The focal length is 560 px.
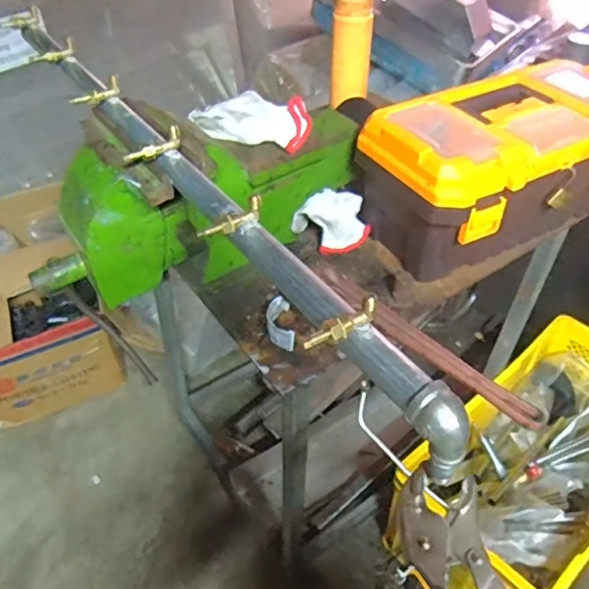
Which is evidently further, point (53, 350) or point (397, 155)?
point (53, 350)

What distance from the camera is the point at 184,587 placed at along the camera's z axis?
116.8 cm

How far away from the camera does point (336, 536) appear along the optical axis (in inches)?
48.27

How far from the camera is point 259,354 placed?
71.5 centimetres

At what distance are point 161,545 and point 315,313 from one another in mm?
976

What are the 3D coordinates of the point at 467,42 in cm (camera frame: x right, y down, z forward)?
(49.4, -72.1, 160.4)

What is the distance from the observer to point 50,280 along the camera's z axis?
0.68 metres

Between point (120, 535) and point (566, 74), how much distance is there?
1.23 meters

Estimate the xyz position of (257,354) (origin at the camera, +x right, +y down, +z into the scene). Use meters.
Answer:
(-0.047, 0.077, 0.715)

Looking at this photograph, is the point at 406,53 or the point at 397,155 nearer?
the point at 397,155

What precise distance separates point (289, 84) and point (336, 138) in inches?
35.94

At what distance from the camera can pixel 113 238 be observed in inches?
25.80

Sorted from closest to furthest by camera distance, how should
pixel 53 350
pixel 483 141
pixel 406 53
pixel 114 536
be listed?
1. pixel 483 141
2. pixel 114 536
3. pixel 53 350
4. pixel 406 53

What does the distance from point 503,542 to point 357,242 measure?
0.63m

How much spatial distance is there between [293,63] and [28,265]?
938 millimetres

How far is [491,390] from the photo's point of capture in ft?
2.22

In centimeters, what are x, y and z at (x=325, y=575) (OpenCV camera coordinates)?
(6.4, 58.7, 117.2)

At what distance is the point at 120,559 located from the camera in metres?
1.20

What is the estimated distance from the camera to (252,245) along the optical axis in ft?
1.68

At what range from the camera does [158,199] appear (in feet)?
1.99

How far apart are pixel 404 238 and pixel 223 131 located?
11.66 inches

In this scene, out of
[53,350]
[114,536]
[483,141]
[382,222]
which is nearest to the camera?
[483,141]

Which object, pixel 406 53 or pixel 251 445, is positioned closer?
pixel 251 445
